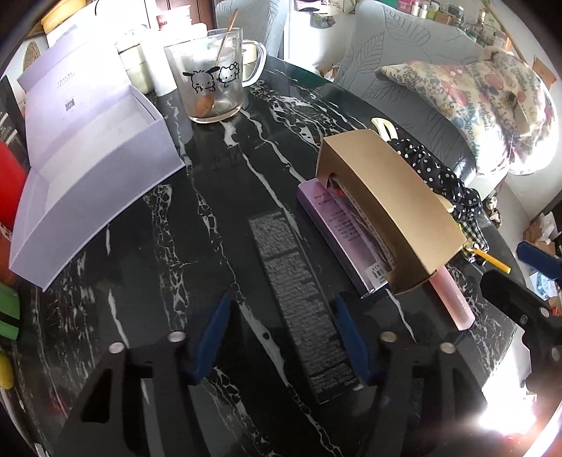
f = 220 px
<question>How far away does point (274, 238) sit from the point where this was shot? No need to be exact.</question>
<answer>around 13 cm</answer>
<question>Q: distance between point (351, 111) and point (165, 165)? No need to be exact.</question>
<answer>around 23 cm</answer>
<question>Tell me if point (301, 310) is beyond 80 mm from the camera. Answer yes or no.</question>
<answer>yes</answer>
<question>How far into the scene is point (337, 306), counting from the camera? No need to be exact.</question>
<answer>around 11 cm</answer>
